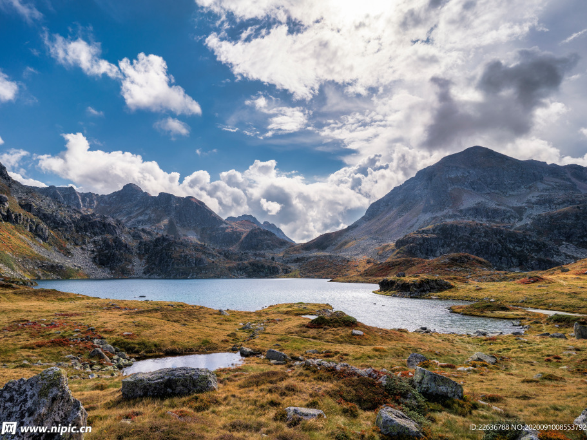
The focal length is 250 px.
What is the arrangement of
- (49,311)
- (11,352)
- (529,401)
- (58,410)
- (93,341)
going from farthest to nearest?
(49,311) > (93,341) > (11,352) > (529,401) > (58,410)

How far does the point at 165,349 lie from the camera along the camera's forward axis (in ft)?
128

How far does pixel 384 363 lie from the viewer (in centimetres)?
3136

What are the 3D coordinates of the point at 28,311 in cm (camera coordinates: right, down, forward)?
(-5940, 2060, 5461)

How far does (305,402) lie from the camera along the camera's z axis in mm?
18605

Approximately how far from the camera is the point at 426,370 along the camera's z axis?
20322mm

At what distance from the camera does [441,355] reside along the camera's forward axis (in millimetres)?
37131

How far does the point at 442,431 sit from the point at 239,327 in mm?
48967

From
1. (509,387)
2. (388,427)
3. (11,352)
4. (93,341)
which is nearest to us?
(388,427)

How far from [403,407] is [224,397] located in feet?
43.5

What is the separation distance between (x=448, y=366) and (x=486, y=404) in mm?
13637

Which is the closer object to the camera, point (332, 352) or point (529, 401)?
point (529, 401)

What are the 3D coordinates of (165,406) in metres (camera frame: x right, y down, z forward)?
(-8.98, 13.09, 17.44)

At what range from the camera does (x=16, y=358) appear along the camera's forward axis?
29601 millimetres

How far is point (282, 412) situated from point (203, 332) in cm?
3745

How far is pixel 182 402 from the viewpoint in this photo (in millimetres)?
18200

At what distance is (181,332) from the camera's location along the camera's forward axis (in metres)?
46.9

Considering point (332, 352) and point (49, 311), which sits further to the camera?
point (49, 311)

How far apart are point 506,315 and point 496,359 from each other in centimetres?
5691

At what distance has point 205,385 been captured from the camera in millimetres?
20975

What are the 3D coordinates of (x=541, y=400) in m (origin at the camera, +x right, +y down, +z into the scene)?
(18.90, 13.86, 20.06)

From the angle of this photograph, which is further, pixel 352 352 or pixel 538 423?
pixel 352 352

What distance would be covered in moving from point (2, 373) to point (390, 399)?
36780 mm
